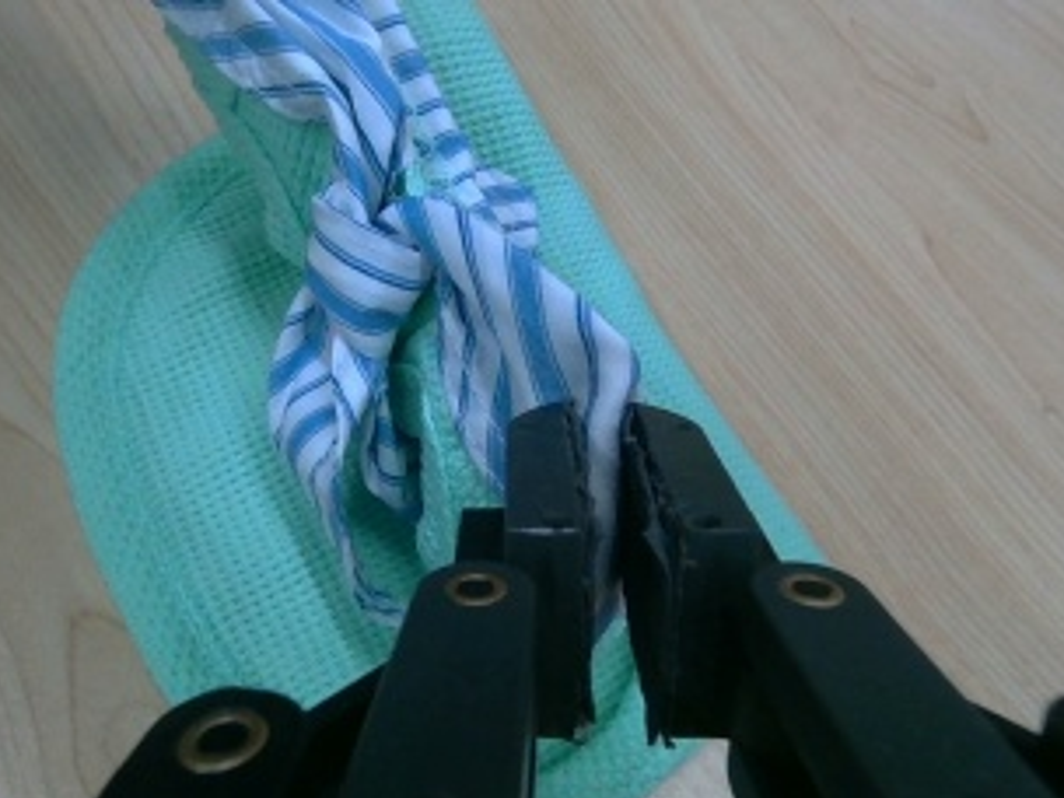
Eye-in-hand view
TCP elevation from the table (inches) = 2.1
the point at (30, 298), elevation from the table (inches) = 0.0
